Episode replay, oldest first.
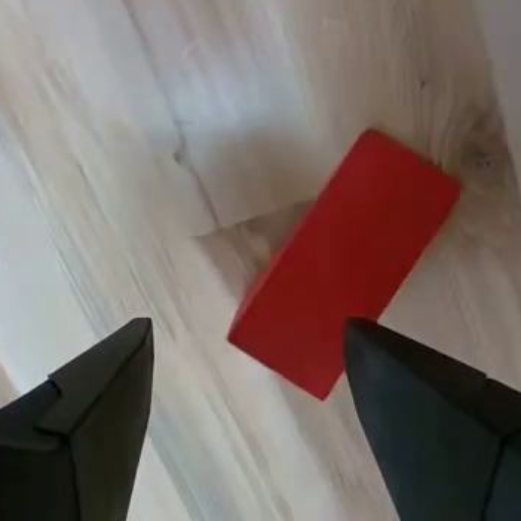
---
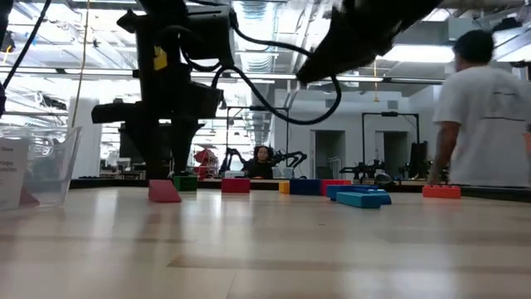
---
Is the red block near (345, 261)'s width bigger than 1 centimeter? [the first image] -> Yes
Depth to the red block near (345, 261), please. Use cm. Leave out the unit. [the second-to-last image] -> 11.8
